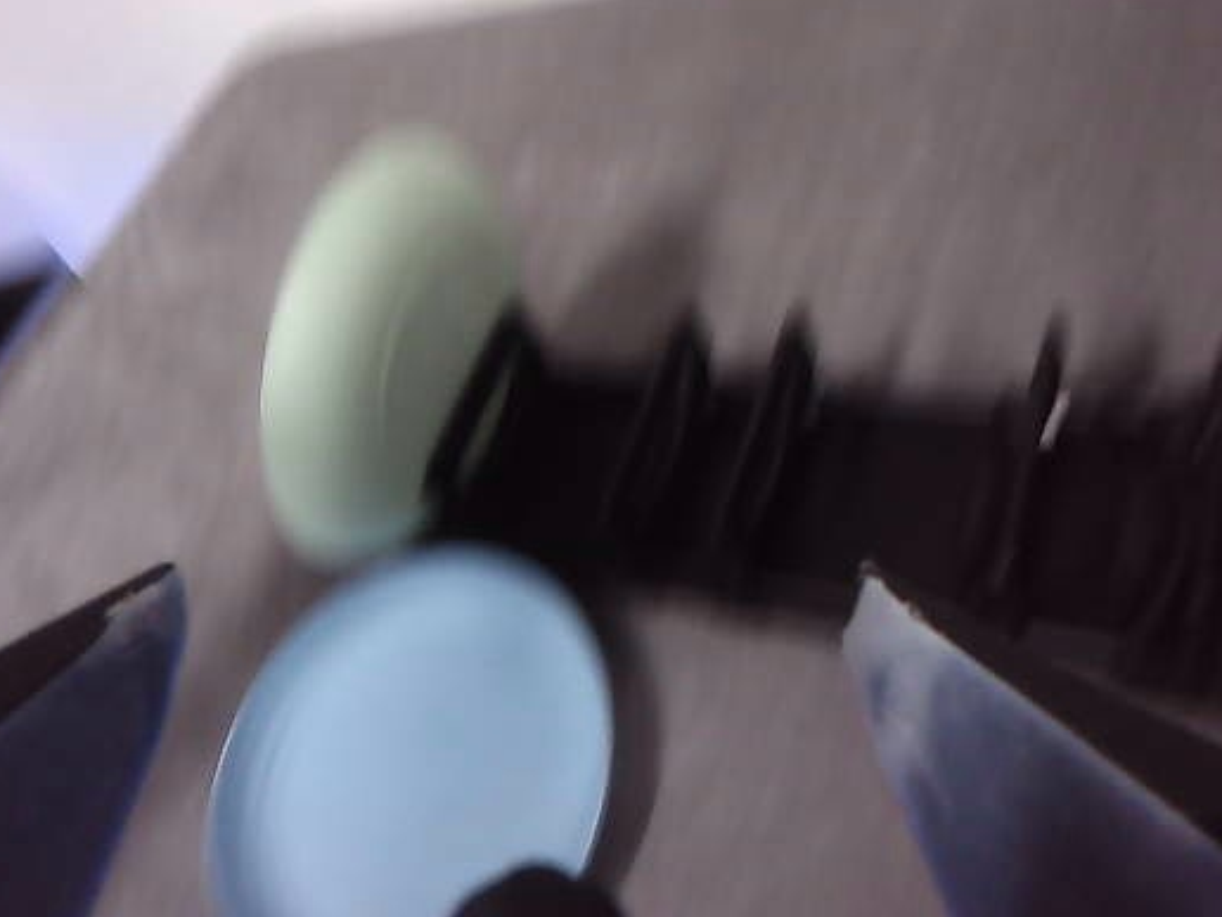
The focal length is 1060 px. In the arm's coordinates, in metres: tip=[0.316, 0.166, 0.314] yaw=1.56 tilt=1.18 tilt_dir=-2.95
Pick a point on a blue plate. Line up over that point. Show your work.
Blue plate: at (420, 757)
Where the gripper would land: below the picture
Offset right in the picture ≈ -0.190 m
Offset up in the picture ≈ 0.139 m
Picture right, in the arm's axes = (cos(yaw), sin(yaw)) = (cos(1.56), sin(1.56)) = (0.011, 1.000)
Picture up, in the arm's axes = (-sin(yaw), cos(yaw)) = (-1.000, 0.011)
Move = offset right × picture right + offset up × picture up = -0.190 × (0.011, 1.000) + 0.139 × (-1.000, 0.011) = (-0.141, -0.188) m
New position = tip + move = (0.316, 0.166) + (-0.141, -0.188) = (0.175, -0.022) m
Distance to move = √((-0.141)² + (-0.188)²) = 0.235 m
Lined up before the move (within 0.02 m)? 0.235 ≥ 0.02, so no
